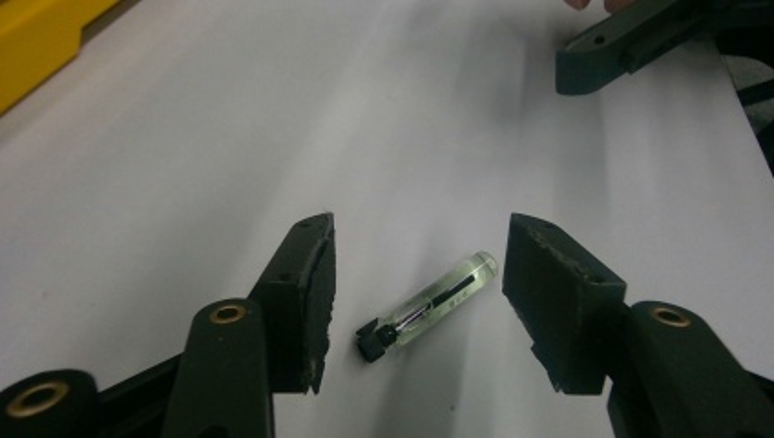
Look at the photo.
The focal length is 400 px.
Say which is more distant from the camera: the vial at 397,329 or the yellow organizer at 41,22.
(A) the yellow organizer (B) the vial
(A) the yellow organizer
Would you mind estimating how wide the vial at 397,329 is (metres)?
0.011 m.
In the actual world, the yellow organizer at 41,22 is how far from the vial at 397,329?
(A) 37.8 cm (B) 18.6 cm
(B) 18.6 cm
